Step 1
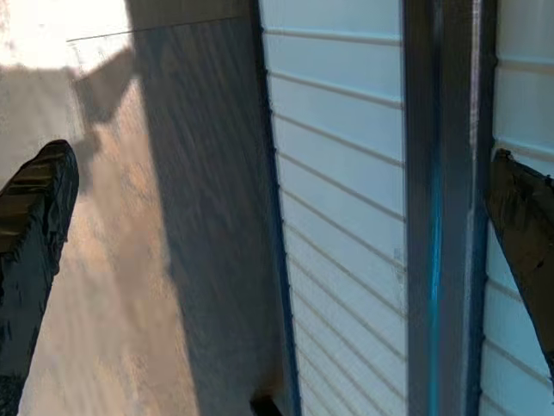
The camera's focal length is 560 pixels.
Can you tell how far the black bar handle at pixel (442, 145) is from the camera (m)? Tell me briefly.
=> The black bar handle at pixel (442, 145) sits about 0.154 m away.
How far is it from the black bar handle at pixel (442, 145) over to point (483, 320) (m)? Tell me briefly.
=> Roughly 0.058 m in a straight line.
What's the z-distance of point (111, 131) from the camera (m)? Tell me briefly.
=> The depth is 0.373 m.
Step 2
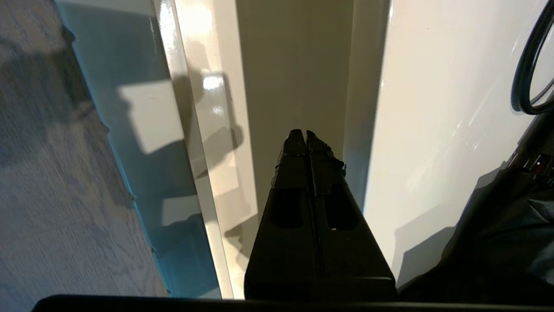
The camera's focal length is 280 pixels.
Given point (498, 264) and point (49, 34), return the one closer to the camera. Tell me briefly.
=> That would be point (498, 264).
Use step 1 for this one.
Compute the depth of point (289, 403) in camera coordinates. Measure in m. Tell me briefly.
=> 0.378 m.
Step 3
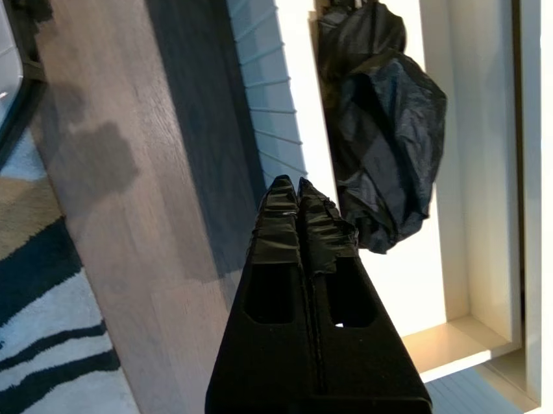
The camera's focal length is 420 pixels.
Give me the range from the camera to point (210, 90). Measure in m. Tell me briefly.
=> It's about 0.656 m away.
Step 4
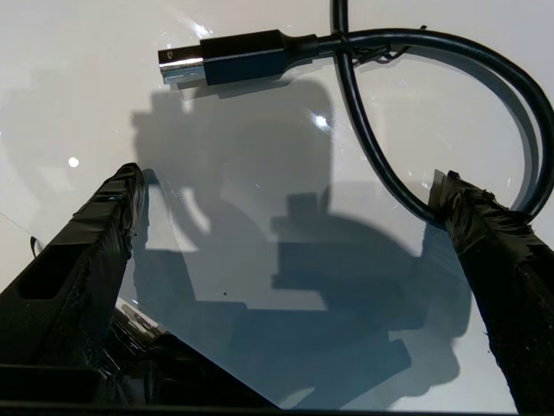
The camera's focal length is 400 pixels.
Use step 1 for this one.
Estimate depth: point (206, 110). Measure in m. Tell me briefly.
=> It's about 0.399 m away.
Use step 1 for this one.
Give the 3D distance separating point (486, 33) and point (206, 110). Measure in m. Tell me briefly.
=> Around 0.281 m, point to point.
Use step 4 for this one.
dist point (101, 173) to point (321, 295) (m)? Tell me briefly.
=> Around 0.085 m.
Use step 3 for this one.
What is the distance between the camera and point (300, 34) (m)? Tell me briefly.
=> Maybe 0.261 m.
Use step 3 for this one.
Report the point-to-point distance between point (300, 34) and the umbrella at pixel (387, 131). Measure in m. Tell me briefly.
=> Roughly 0.108 m in a straight line.
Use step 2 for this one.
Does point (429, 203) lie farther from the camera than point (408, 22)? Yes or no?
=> Yes
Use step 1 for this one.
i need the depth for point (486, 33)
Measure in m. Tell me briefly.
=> Estimated at 0.138 m.
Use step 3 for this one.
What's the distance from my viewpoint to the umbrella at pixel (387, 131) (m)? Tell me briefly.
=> Depth: 0.327 m.
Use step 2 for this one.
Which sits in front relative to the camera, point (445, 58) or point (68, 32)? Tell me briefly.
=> It looks like point (445, 58) is nearer.
